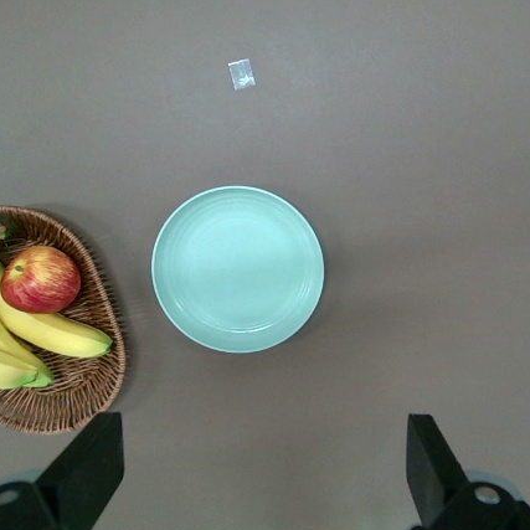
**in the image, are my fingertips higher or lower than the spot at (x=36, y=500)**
Higher.

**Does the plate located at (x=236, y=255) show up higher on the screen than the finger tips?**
Yes.

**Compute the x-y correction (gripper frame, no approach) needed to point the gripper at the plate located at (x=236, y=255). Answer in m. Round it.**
Left: 0.06 metres, up: 0.01 metres.

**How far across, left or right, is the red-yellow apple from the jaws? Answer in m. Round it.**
Left: 0.26 metres.

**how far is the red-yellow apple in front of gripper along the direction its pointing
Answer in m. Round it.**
0.34 metres.

